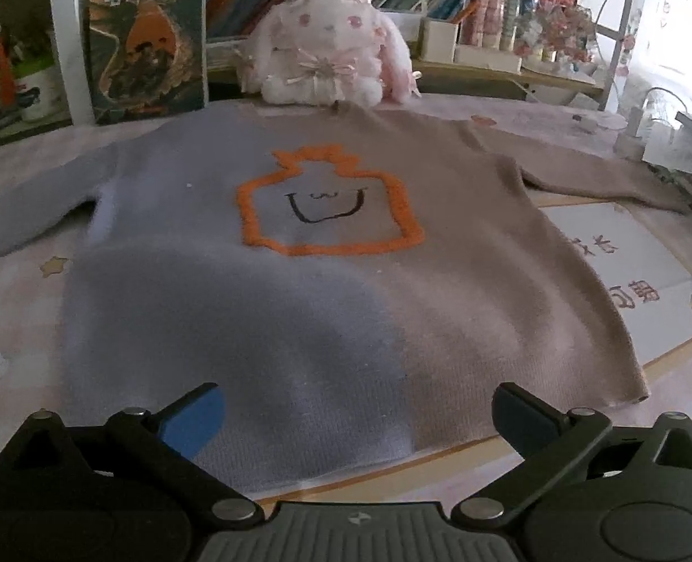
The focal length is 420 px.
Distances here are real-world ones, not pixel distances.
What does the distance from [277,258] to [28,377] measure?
183 mm

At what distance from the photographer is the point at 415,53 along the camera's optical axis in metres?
0.617

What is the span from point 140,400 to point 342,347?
4.31 inches

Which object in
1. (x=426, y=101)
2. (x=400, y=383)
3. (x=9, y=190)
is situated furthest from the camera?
(x=426, y=101)

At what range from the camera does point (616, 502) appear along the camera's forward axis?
4.9cm

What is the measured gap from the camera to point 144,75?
0.456m

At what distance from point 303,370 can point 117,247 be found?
18.0 centimetres

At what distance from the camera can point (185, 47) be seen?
44.5 centimetres

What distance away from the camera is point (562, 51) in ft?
2.062

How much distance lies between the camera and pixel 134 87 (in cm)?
46.2

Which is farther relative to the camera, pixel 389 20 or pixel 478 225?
pixel 389 20

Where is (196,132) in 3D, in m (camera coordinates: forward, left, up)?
(0.419, 0.162, 0.161)

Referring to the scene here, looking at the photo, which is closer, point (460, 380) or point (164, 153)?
point (460, 380)

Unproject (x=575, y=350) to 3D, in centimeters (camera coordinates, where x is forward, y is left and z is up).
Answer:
(23.2, -14.2, -4.3)

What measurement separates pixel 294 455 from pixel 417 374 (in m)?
0.072

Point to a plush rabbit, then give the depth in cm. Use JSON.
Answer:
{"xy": [329, 51], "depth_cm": 46.6}

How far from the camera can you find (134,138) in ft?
1.353

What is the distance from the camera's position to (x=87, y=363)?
21.0 cm
